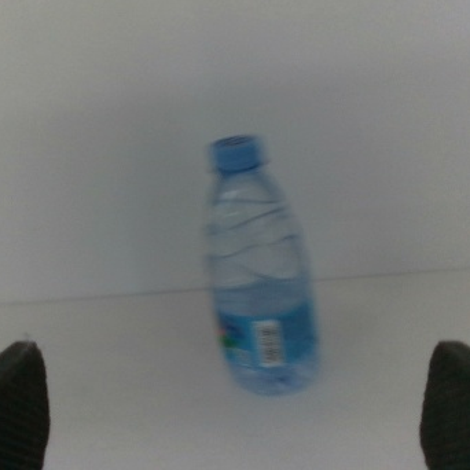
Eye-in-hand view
The bottle at 256,263 sits 379 millimetres from the camera.
The horizontal offset in the image from the tool tip to the bottle at 256,263 is 26 millimetres right.
